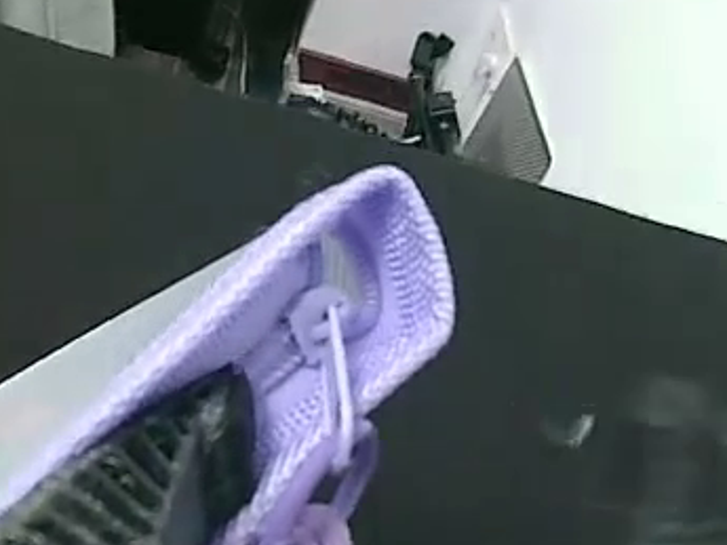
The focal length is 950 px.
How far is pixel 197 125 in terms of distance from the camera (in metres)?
0.390

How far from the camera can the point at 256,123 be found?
402 millimetres

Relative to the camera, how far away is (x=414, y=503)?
1.017 feet

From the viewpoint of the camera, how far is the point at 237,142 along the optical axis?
0.391 metres

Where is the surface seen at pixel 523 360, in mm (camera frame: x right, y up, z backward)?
(59, -33, -362)

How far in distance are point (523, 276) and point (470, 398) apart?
7.0 centimetres

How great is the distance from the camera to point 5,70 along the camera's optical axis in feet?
1.238

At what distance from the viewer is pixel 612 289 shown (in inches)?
15.85

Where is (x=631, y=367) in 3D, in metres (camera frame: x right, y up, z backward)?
(0.102, -0.036, -0.377)

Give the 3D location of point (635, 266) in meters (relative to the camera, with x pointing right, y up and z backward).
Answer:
(0.115, 0.003, -0.415)

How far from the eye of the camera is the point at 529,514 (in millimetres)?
321

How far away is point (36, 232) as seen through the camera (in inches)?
13.06

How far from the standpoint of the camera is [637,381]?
1.224ft

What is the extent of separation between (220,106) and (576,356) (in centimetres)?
17.8

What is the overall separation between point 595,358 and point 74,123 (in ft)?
0.729
